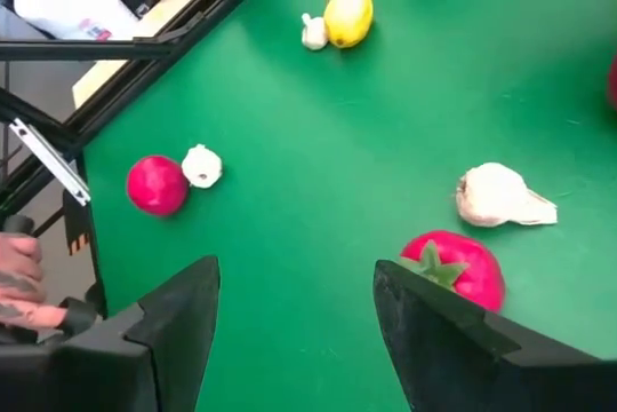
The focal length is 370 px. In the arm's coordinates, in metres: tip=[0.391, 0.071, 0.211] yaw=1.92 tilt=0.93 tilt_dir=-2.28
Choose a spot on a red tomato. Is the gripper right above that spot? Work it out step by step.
Red tomato: pixel (448, 256)
Going straight down, the gripper lands at: (437, 331)
Error right in the picture ≈ 0.024 m
Error up in the picture ≈ 0.038 m
Picture right, in the arm's axes = (cos(yaw), sin(yaw)) = (cos(1.92), sin(1.92)) = (-0.342, 0.940)
Picture up, in the arm's axes = (-sin(yaw), cos(yaw)) = (-0.940, -0.342)
Move = error right × picture right + error up × picture up = 0.024 × (-0.342, 0.940) + 0.038 × (-0.940, -0.342) = (-0.044, 0.010) m
Target = tip + move = (0.391, 0.071) + (-0.044, 0.010) = (0.347, 0.081) m
Length of the move = √((-0.044)² + 0.010²) = 0.045 m
Lined up (within 0.02 m)? 0.045 ≥ 0.02, so no
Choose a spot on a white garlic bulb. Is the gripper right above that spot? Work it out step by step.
White garlic bulb: pixel (201, 165)
Going straight down, the gripper lands at: (437, 331)
Error right in the picture ≈ -0.203 m
Error up in the picture ≈ 0.180 m
Picture right, in the arm's axes = (cos(yaw), sin(yaw)) = (cos(1.92), sin(1.92)) = (-0.342, 0.940)
Picture up, in the arm's axes = (-sin(yaw), cos(yaw)) = (-0.940, -0.342)
Move = error right × picture right + error up × picture up = -0.203 × (-0.342, 0.940) + 0.180 × (-0.940, -0.342) = (-0.100, -0.252) m
Target = tip + move = (0.391, 0.071) + (-0.100, -0.252) = (0.291, -0.181) m
Length of the move = √((-0.100)² + (-0.252)²) = 0.271 m
Lined up (within 0.02 m)? 0.271 ≥ 0.02, so no
